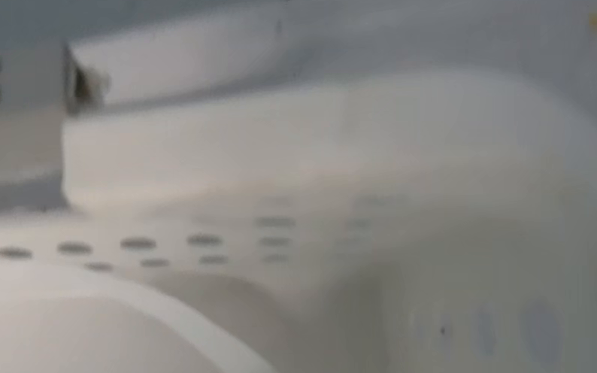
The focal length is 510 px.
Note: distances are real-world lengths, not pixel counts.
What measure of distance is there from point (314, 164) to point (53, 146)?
1.41 inches

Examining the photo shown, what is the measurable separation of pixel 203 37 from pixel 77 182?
0.328 ft

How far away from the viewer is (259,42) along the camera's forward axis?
0.514 feet

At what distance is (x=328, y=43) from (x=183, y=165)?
0.100m

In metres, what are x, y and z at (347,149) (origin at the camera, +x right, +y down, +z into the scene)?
(0.005, -0.004, 0.068)

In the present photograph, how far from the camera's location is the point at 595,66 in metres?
0.159

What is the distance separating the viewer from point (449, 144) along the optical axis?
7.0cm

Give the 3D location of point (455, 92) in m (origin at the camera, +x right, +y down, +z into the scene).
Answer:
(0.017, -0.010, 0.070)

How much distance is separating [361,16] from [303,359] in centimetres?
9.0

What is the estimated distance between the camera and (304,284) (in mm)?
140

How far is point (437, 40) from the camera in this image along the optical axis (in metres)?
0.159

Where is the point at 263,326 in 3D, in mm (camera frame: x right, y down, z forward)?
(-10, 36, 137)

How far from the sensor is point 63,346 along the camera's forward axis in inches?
5.23

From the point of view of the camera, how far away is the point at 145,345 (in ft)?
0.443

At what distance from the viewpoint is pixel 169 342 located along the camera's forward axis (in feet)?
0.445

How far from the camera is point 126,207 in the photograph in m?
0.069
